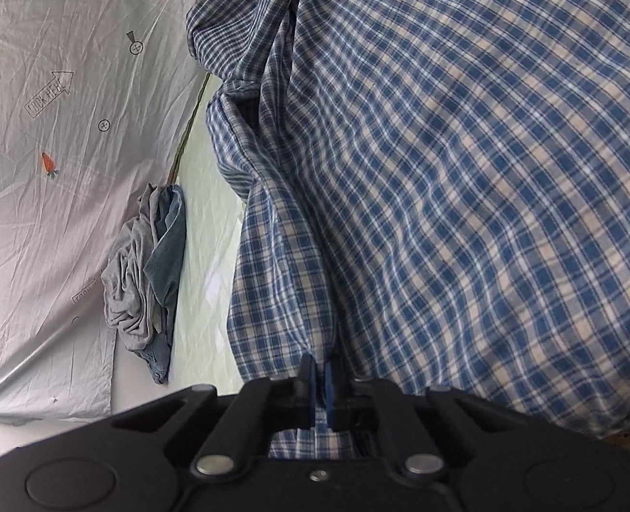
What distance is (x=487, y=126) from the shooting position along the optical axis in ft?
0.36

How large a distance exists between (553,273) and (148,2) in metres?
0.69

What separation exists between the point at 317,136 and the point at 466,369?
0.16 m

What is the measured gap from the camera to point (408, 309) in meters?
0.14

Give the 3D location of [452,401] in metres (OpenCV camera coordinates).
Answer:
(0.034, 0.036, 0.079)

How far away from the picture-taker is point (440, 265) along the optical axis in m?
0.13

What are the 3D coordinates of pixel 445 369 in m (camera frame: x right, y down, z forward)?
(0.048, 0.041, 0.119)

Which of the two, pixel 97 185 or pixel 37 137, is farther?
pixel 97 185

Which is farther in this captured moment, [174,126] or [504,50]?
[174,126]

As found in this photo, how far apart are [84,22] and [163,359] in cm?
67.6

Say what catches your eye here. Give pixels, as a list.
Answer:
- grey sheet (28, 109)

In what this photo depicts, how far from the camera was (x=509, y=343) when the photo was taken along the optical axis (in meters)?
0.10

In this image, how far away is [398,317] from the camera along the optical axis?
14.3 centimetres

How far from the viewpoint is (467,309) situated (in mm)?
114

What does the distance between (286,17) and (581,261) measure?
27.5cm

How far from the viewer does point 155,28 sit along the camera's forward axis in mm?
505

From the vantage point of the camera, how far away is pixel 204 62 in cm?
35.6
